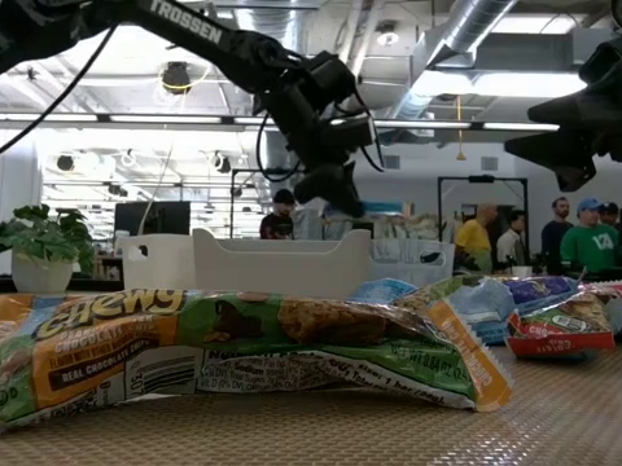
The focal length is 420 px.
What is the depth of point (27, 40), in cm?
44.7
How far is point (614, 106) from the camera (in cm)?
34.3
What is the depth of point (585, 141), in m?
0.411
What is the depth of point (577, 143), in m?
0.414
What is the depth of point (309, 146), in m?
0.577
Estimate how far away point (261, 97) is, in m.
0.560
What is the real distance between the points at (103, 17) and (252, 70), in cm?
19.3
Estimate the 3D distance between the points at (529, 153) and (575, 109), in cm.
6.3
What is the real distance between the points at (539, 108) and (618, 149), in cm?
10.1
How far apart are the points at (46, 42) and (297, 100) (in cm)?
30.1
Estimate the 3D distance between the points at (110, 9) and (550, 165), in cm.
51.9
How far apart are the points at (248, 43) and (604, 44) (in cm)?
37.7
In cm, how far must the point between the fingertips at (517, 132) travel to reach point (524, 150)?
2.9
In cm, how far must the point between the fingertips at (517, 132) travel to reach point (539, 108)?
3.1
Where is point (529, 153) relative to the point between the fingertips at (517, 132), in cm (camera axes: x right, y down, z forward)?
2.2, 1.5, 1.9
